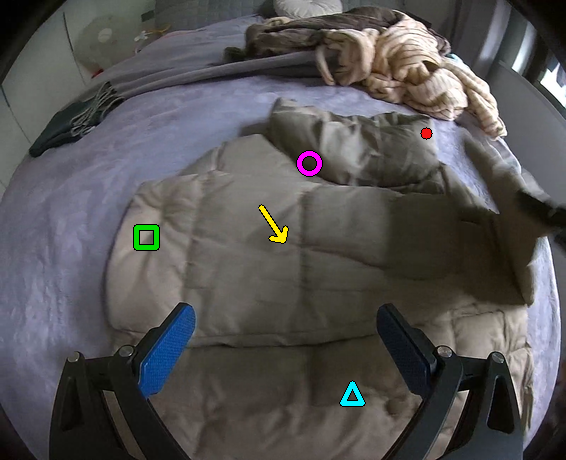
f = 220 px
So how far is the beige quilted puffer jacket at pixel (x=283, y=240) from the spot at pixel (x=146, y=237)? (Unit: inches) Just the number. 5
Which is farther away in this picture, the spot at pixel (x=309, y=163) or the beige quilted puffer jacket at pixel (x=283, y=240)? spot at pixel (x=309, y=163)
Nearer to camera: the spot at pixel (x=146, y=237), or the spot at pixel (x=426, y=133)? spot at pixel (x=146, y=237)
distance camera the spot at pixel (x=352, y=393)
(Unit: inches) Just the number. 5
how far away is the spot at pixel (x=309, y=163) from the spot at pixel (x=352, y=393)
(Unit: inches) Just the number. 9
